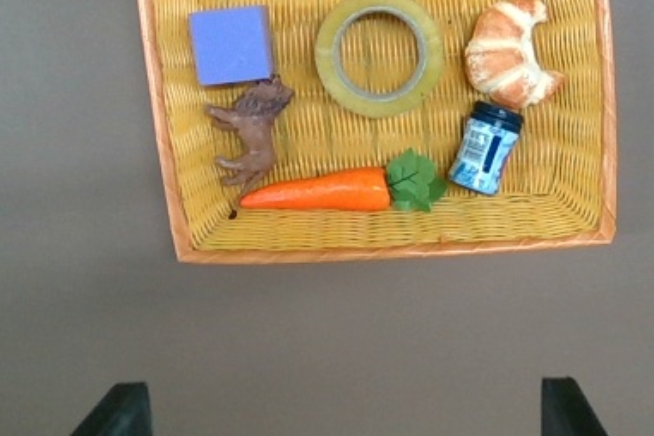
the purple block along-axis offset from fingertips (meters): 0.406
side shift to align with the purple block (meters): left: 0.121
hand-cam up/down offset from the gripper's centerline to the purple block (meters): up: 0.105
